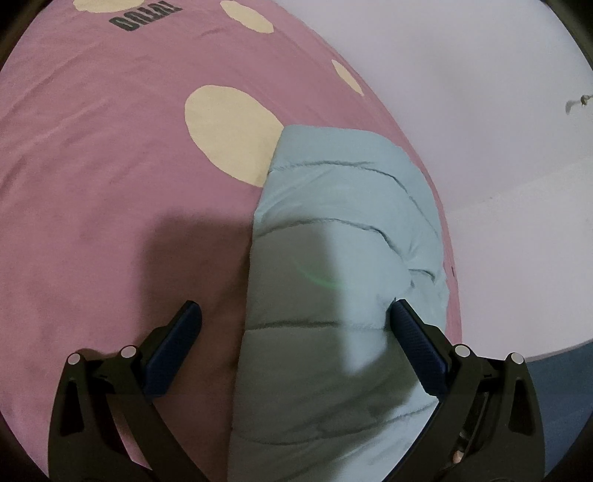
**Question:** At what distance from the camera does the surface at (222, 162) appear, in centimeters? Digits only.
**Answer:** 13.7

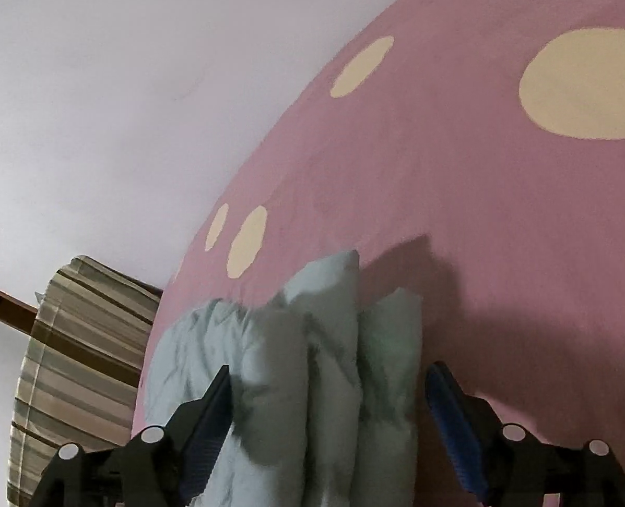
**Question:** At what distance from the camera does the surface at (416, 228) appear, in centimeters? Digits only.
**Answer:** 13.6

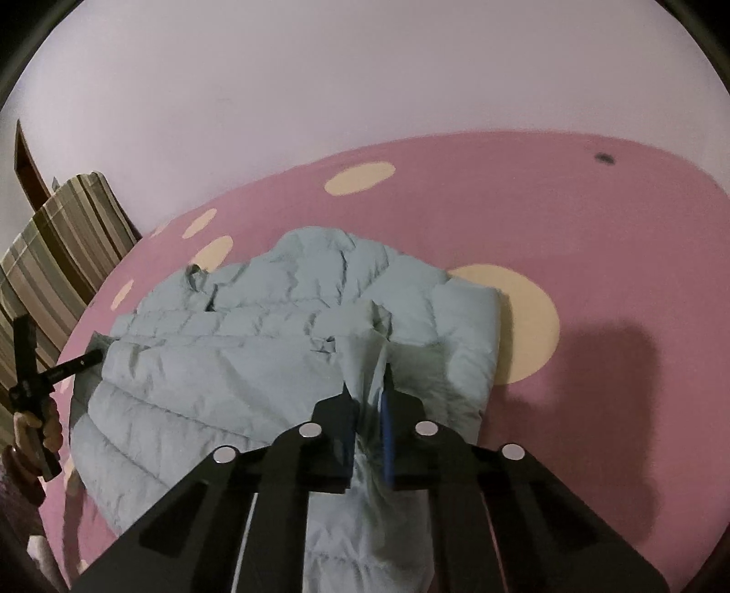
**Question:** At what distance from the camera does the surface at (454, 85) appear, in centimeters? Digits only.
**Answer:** 34.1

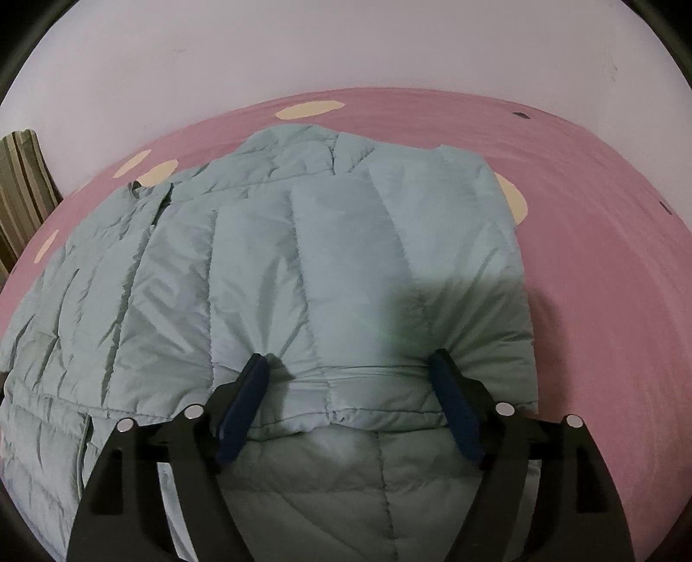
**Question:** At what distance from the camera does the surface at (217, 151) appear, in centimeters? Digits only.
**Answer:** 30.0

